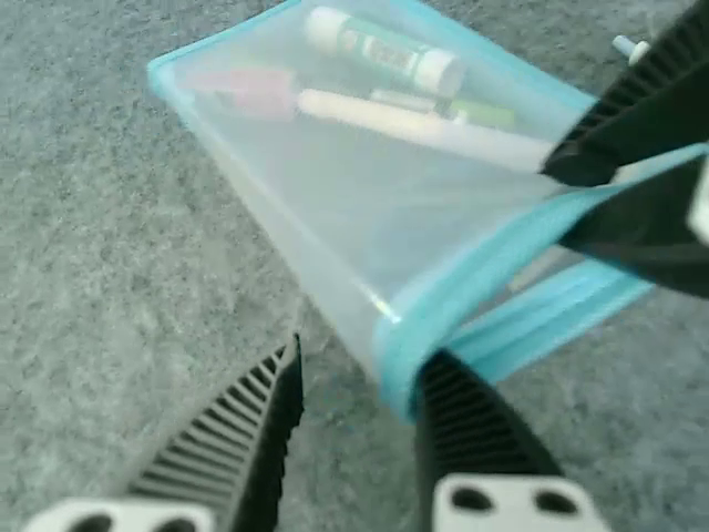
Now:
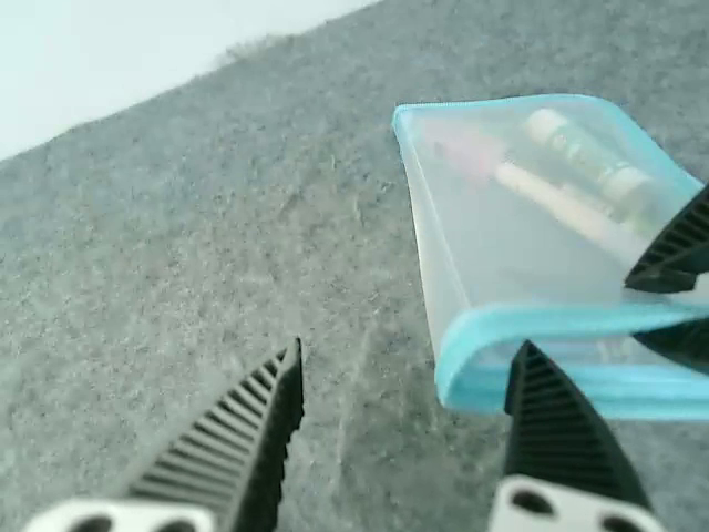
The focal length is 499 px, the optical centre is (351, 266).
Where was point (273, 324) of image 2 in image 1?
[192, 265]
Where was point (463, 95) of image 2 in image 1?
out of view
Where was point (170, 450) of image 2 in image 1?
on the gripper
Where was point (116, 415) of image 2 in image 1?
[10, 385]
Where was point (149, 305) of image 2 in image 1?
[39, 249]
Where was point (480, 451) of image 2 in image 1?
hidden
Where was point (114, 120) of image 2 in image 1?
out of view
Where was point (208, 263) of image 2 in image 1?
[108, 192]
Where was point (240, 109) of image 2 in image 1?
out of view
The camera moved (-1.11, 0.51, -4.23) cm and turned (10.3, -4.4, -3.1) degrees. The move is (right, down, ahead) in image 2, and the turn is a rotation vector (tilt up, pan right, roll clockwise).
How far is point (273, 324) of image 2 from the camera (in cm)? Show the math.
Match in image 1: (192, 265)
Lens distortion: small
Corrected for the turn = (192, 265) rotated by (-10.3, 4.4, 3.1) degrees = (229, 347)
Shift in x = 229 - 273 = -44 px
Pixels from centre = 229 - 351 = -122 px
Depth = (focal length * move right - pixels from centre * move ahead) / shift = (499 * (-1.11) - (-122) * (-4.23)) / (-44) = (-553.89 - 516.06) / (-44) = -1069.95 / (-44) = 24.3 cm
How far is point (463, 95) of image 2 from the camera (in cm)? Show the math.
Match in image 1: out of view, so can't triangulate
Depth by eye: about 31.7 cm
